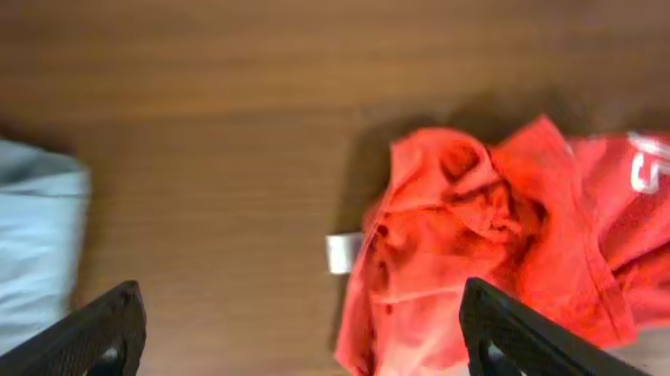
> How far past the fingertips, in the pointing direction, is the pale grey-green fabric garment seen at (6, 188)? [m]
0.171
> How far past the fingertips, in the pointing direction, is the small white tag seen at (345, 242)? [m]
0.213
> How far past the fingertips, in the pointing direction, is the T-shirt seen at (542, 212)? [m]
0.196
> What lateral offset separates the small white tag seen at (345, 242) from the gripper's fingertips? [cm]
right 3.6
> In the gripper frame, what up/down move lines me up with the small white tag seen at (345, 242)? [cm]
down 14.6
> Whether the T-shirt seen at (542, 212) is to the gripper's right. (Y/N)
Y
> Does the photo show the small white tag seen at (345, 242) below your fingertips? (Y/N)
N
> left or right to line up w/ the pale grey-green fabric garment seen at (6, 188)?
left
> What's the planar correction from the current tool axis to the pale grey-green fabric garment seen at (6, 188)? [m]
left 0.219, down 0.066
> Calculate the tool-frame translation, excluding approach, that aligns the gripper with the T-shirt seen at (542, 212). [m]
right 0.197, down 0.103
